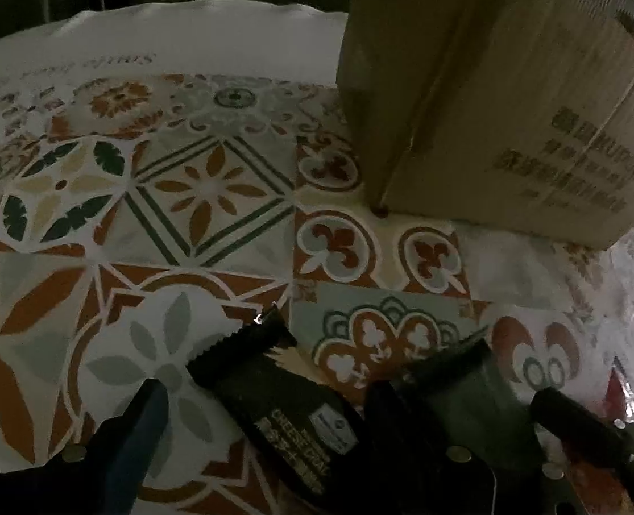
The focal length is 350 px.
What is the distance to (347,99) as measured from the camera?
225mm

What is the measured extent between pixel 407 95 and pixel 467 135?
0.101 ft

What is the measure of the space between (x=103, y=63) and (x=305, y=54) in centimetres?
19.4

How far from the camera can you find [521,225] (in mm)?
194

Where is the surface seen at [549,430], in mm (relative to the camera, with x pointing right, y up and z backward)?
(113, -74, -122)

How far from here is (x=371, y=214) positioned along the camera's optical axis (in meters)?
0.181

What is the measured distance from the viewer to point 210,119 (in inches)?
8.19

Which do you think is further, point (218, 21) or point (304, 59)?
point (218, 21)

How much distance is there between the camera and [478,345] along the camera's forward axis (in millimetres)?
139

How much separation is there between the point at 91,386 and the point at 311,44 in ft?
1.182

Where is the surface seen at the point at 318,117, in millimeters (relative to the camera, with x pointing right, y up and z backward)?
(3, 96, -228)

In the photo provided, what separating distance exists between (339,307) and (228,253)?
0.053m

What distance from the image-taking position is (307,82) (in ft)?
0.852

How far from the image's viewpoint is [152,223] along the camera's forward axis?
152 millimetres

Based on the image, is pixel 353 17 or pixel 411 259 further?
pixel 353 17

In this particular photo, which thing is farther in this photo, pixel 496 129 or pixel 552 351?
pixel 552 351

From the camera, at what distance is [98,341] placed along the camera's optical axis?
0.115 m
